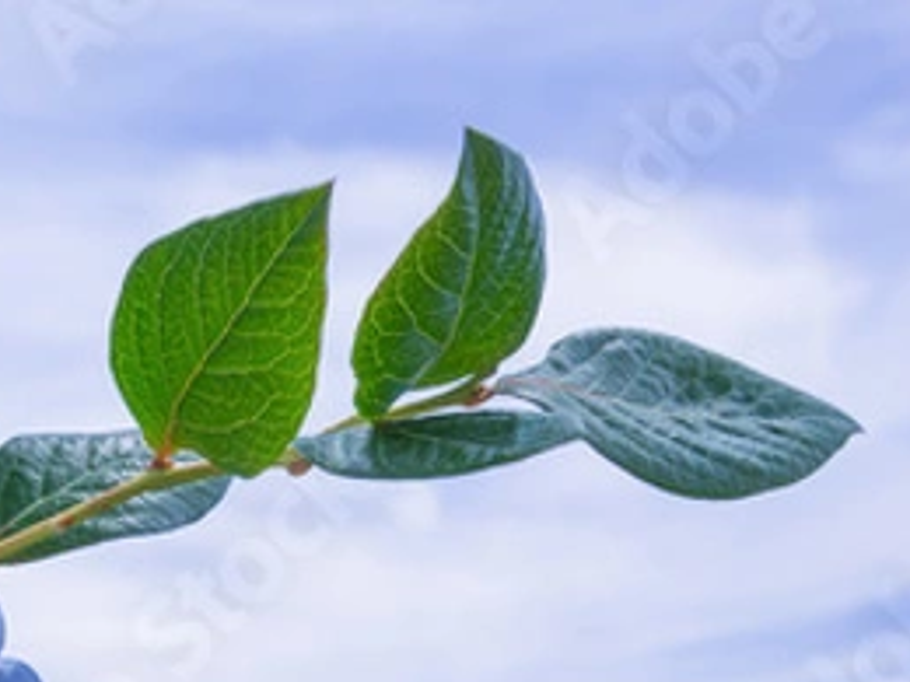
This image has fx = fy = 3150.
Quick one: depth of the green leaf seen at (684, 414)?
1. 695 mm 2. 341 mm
2.
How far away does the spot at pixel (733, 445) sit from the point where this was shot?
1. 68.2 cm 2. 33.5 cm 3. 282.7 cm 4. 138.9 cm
2.
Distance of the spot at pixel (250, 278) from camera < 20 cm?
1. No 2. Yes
1.
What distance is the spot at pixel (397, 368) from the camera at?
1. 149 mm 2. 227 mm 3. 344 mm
3.
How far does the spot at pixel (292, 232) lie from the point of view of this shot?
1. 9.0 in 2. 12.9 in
2.
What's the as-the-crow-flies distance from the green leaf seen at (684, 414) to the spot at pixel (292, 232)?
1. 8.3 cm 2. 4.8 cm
2.
